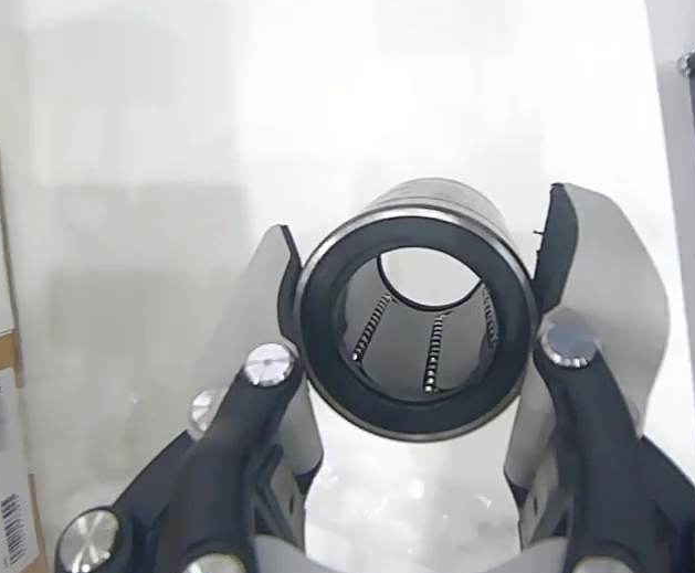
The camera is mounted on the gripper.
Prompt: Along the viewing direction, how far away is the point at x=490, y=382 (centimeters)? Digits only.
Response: 10.5

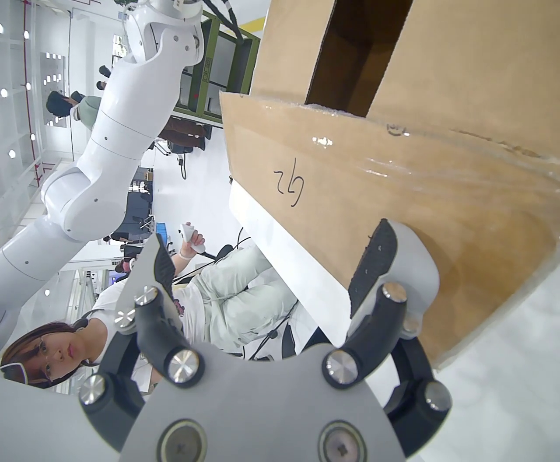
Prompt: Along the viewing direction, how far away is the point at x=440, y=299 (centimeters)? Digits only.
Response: 9.4

